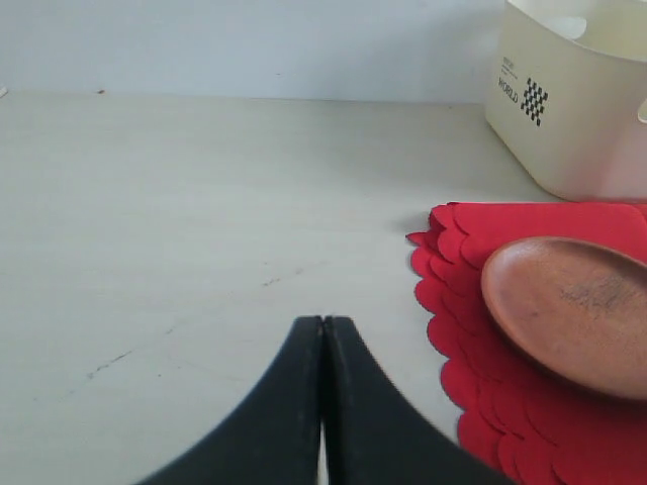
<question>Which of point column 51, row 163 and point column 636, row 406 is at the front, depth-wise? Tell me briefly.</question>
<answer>Point column 636, row 406, I think.</answer>
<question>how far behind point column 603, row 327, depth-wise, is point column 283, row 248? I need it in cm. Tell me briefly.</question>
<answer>Point column 283, row 248 is farther by 6.9cm.</answer>
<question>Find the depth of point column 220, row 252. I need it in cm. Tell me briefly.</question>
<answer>That's 40.7cm.</answer>
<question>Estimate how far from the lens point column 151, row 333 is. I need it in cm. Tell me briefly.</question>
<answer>Point column 151, row 333 sits about 33.5cm away.</answer>
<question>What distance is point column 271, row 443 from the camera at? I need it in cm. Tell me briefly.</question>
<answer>Depth: 6.7cm.</answer>
